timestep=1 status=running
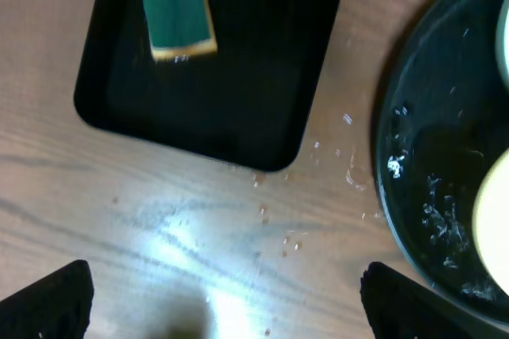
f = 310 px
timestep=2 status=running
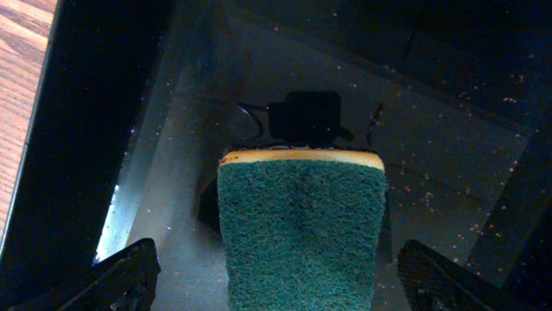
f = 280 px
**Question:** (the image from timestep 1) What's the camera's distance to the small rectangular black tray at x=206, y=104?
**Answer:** The depth of the small rectangular black tray at x=206, y=104 is 11.2 inches.

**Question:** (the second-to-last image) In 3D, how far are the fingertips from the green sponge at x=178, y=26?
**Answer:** The green sponge at x=178, y=26 sits 8.9 inches from the gripper's fingertips.

